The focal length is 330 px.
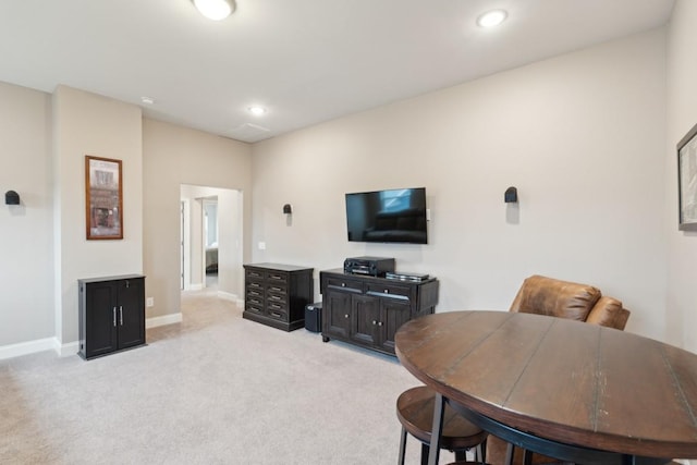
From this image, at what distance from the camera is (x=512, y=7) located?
2297 mm

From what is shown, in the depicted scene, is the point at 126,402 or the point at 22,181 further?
the point at 22,181

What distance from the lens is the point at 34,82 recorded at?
351 centimetres

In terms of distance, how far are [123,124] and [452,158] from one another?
156 inches

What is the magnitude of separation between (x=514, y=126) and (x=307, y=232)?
3097 millimetres

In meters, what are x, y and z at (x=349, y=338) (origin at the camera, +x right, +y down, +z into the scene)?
(0.01, 1.25, 3.90)

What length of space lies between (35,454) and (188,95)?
3470 mm

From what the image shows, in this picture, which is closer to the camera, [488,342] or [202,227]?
[488,342]

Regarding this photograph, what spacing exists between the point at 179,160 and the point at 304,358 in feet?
11.5

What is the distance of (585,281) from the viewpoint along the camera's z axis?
281 cm

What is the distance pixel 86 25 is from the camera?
2.51 meters

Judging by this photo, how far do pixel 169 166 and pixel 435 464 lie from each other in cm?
505

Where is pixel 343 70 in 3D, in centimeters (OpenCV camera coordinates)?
(-5, -159, 322)

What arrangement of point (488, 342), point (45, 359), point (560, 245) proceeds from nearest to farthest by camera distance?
point (488, 342) → point (560, 245) → point (45, 359)

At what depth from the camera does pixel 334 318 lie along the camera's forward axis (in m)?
4.05

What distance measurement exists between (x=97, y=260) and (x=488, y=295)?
441 centimetres

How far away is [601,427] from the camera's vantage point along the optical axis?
2.70 feet

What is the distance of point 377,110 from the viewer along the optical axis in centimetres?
421

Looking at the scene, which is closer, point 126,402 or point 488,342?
point 488,342

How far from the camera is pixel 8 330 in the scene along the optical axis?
3.59m

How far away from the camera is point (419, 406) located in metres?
1.52

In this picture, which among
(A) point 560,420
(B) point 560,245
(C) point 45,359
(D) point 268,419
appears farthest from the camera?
(C) point 45,359

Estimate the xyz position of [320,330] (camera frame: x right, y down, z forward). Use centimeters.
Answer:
(-38, 133, 445)
